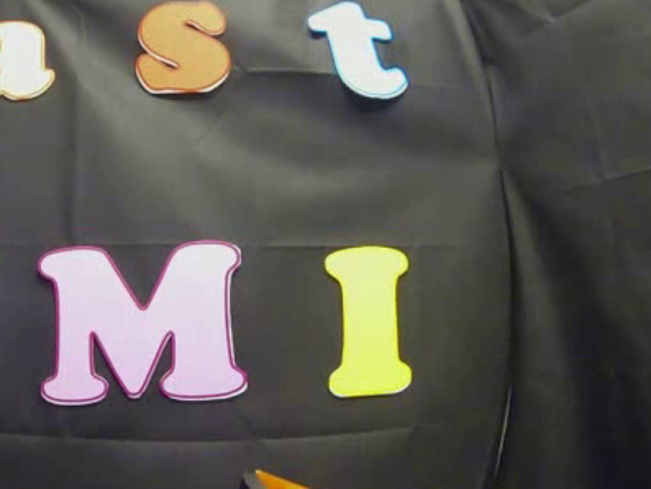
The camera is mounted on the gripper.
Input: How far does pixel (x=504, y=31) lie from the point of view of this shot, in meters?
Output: Approx. 1.111 meters.
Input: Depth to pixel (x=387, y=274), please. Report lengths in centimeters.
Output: Approx. 96.6 centimeters.
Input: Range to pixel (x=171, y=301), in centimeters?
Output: Approx. 84.5 centimeters.
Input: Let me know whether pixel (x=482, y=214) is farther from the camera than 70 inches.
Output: No.
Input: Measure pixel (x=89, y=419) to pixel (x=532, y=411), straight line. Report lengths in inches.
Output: Approx. 31.3 inches.
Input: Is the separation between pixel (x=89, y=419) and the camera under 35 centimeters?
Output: No.
